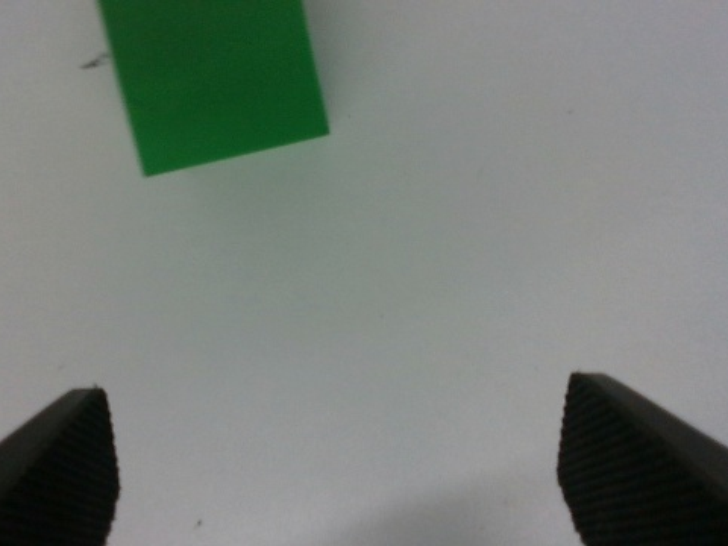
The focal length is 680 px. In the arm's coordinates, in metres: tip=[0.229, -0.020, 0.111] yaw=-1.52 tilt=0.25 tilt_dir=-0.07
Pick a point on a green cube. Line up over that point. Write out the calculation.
Green cube: at (214, 58)
Going straight down, the gripper lands at: (321, 335)
Gap right in the image ≈ -0.028 m
Gap up in the image ≈ 0.080 m
Image right, in the arm's axes = (cos(yaw), sin(yaw)) = (cos(-1.52), sin(-1.52)) = (0.051, -0.999)
Image up, in the arm's axes = (-sin(yaw), cos(yaw)) = (0.999, 0.051)
Move = gap right · image right + gap up · image up = -0.028 · (0.051, -0.999) + 0.080 · (0.999, 0.051) = (0.078, 0.032) m
Target = tip + move = (0.229, -0.020) + (0.078, 0.032) = (0.307, 0.012) m
Length of the move = √(0.078² + 0.032²) = 0.084 m
Lined up before the move (within 0.02 m)? 0.084 ≥ 0.02, so no
